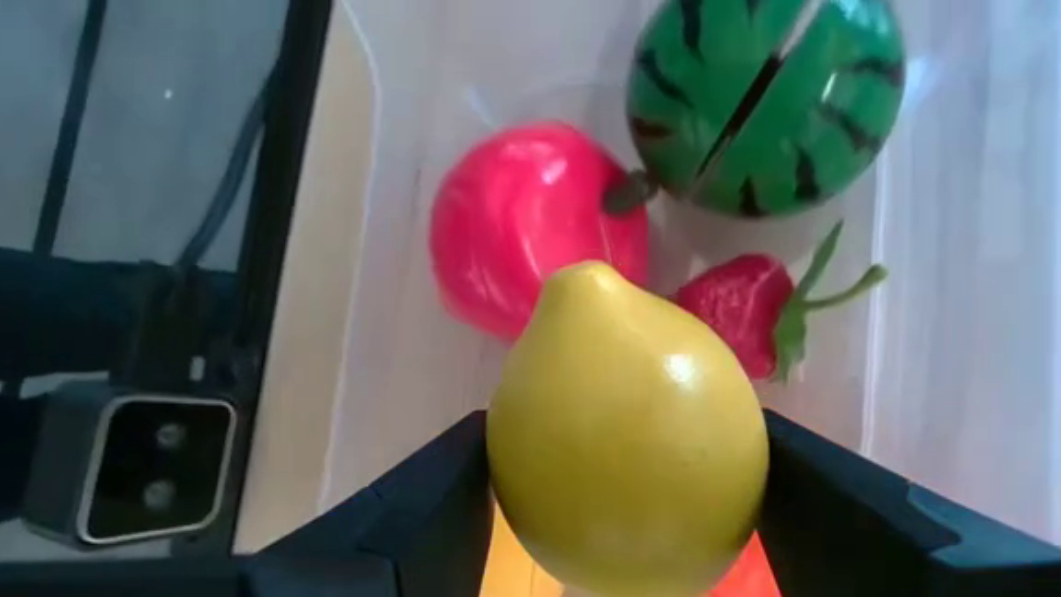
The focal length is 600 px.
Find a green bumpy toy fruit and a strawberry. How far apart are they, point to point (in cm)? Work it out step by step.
Green bumpy toy fruit: pixel (767, 76), depth ≈ 12.9 cm
Strawberry: pixel (741, 295), depth ≈ 15.0 cm
Difference across the image ≈ 4.6 cm
Depth difference = 15.0 − 12.9 = 2.1 cm
Straight-line distance = √(difference across the image² + depth difference²) = √(4.6² + 2.1²) = 5.1 cm
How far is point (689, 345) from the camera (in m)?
0.085
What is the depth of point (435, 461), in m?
0.082
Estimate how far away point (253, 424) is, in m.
0.220
